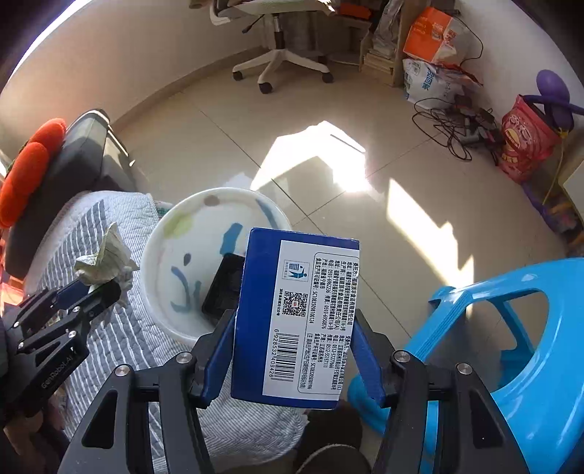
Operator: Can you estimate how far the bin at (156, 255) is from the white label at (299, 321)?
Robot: 23.8 cm
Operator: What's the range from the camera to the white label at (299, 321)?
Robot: 9.3 cm
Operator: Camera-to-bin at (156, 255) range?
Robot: 25.0 cm
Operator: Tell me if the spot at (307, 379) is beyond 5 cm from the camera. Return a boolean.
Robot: true
